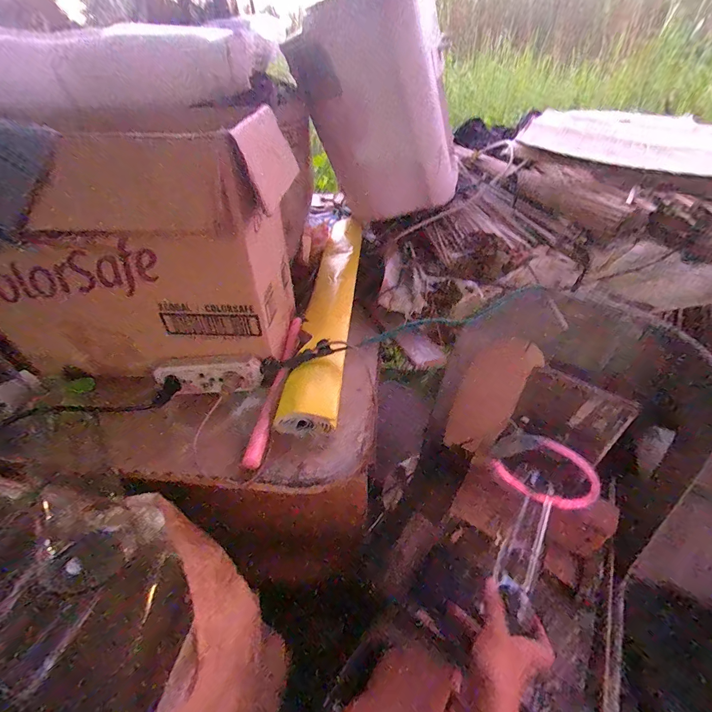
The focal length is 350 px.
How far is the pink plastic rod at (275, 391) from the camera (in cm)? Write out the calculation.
Endpoints: (299, 317), (248, 470)
True size ≈ 22.4 cm
Apparent size = √((299 − 248)² + (470 − 317)²) = 161 px
Depth = focal length × true size ÷ apparent size = 350 × 22.4 ÷ 161 = 48.7 cm
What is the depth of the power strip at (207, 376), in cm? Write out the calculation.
Endpoints: (154, 380), (262, 374)
True size ≈ 14.8 cm
Apparent size = √((262 − 154)² + (380 − 374)²) = 108 px
Depth = focal length × true size ÷ apparent size = 350 × 14.8 ÷ 108 = 48.0 cm
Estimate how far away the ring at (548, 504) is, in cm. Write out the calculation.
Endpoints: (494, 451), (526, 603)
True size ≈ 22.5 cm
Apparent size = √((526 − 494)² + (603 − 451)²) = 155 px
Depth = focal length × true size ÷ apparent size = 350 × 22.5 ÷ 155 = 50.8 cm
